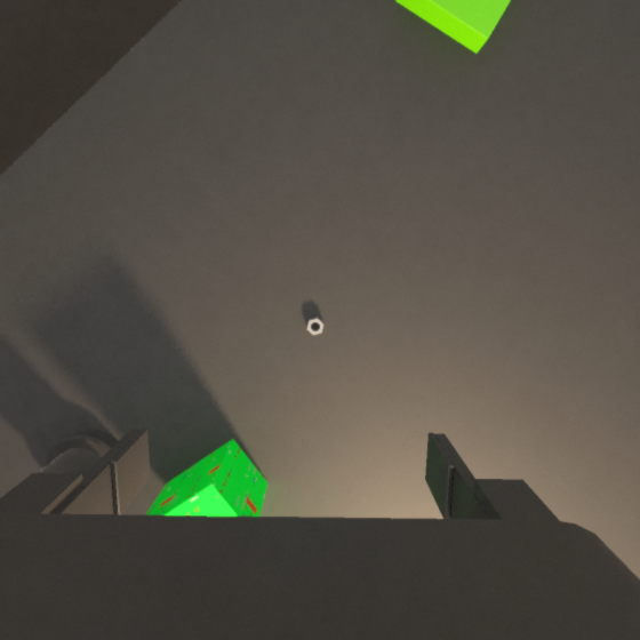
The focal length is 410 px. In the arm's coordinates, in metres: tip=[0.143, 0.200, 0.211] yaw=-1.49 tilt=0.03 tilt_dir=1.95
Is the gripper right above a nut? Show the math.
Nut: at (312, 330)
Going straight down, the gripper lands at: (313, 321)
Gap right in the picture ~ -0.001 m
Gap up in the picture ~ -0.008 m
Picture right, in the arm's axes = (cos(yaw), sin(yaw)) = (cos(-1.49), sin(-1.49)) = (0.081, -0.997)
Picture up, in the arm's axes = (-sin(yaw), cos(yaw)) = (0.997, 0.081)
Move = gap right * picture right + gap up * picture up = -0.001 * (0.081, -0.997) + (-0.008) * (0.997, 0.081) = (-0.008, 0.000) m
Target = tip + move = (0.143, 0.200) + (-0.008, 0.000) = (0.135, 0.200) m
Length of the move = sqrt((-0.008)**2 + 0.000**2) = 0.008 m
Lined up (within 0.02 m)? 0.008 < 0.02, so yes
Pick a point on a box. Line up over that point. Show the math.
Box: at (215, 487)
Going straight down, the gripper lands at: (313, 321)
Gap right in the picture ~ -0.087 m
Gap up in the picture ~ -0.142 m
Picture right, in the arm's axes = (cos(yaw), sin(yaw)) = (cos(-1.49), sin(-1.49)) = (0.081, -0.997)
Picture up, in the arm's axes = (-sin(yaw), cos(yaw)) = (0.997, 0.081)
Move = gap right * picture right + gap up * picture up = -0.087 * (0.081, -0.997) + (-0.142) * (0.997, 0.081) = (-0.149, 0.075) m
Target = tip + move = (0.143, 0.200) + (-0.149, 0.075) = (-0.006, 0.275) m
Length of the move = sqrt((-0.149)**2 + 0.075**2) = 0.167 m
Lined up before moving (within 0.02 m)? 0.167 >= 0.02, so no
